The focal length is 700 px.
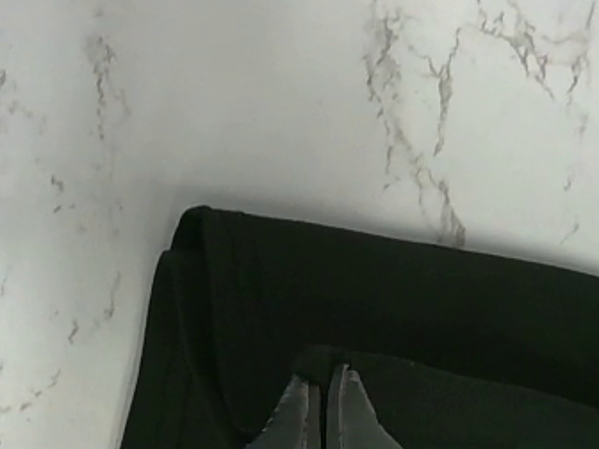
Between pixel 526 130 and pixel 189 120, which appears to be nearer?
pixel 189 120

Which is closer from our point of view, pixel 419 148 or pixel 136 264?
pixel 136 264

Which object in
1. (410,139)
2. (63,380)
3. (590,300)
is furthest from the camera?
(590,300)

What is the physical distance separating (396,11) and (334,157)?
46 millimetres

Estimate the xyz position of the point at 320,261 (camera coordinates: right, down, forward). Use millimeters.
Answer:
(6, 11, 208)

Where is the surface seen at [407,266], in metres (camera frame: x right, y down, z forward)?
(0.034, 0.013, 0.218)

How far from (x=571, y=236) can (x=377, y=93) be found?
3.50 inches

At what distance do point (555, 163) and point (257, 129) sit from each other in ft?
0.340

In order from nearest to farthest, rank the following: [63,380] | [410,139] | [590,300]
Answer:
[63,380] < [410,139] < [590,300]

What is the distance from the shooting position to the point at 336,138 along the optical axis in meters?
0.209

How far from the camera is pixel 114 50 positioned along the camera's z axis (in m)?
0.187

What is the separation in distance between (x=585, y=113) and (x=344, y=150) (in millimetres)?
89

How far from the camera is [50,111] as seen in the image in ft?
0.602

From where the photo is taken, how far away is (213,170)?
0.198m

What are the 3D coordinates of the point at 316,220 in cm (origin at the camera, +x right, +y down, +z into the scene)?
(0.5, -0.1, 21.0)

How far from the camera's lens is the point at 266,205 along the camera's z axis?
205 mm

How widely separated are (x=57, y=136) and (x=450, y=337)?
13.1cm

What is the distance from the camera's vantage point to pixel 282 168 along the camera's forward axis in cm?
20.5

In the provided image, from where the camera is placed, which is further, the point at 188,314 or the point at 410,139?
the point at 410,139

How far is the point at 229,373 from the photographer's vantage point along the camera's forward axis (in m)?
0.198

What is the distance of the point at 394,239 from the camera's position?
21.7 cm

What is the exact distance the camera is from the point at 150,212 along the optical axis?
194 millimetres

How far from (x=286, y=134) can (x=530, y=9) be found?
89 millimetres
